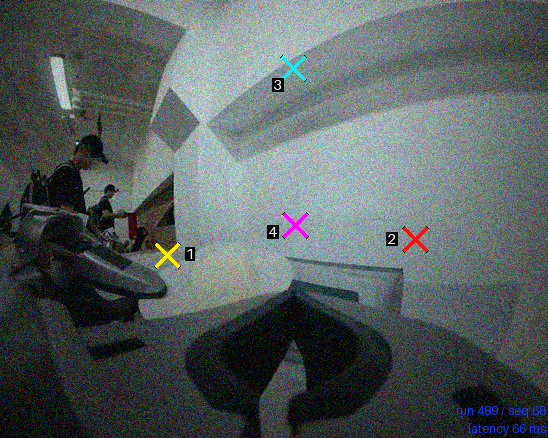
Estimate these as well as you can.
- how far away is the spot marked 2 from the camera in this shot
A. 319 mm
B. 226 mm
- A. 319 mm
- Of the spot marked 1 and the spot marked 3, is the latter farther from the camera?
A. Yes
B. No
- A. Yes
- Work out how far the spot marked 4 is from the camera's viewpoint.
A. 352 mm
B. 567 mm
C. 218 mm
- B. 567 mm
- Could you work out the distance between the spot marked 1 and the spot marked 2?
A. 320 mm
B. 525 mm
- B. 525 mm
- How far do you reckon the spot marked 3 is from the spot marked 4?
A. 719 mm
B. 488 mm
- B. 488 mm
